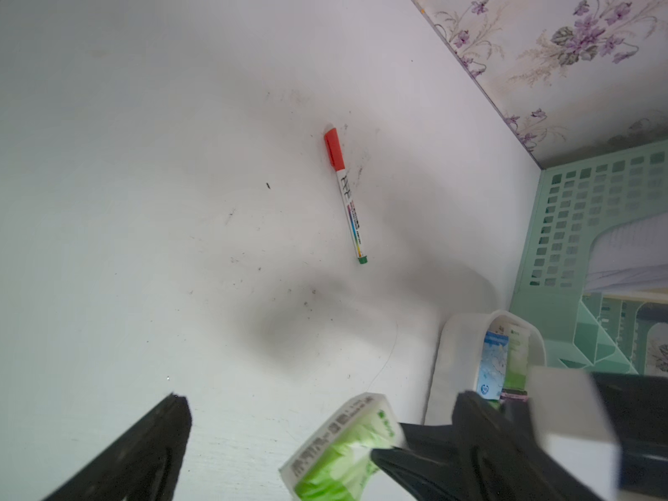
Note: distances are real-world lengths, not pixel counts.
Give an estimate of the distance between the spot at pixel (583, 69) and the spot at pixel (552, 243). about 25.4 cm
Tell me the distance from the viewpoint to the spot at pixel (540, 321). about 44.8 cm
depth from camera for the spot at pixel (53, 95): about 19.1 cm
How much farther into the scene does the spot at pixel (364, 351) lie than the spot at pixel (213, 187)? about 7.9 cm
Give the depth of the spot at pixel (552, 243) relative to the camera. about 49.4 cm
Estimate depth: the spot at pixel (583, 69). about 44.1 cm
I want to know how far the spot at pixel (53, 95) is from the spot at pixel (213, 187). about 11.9 cm
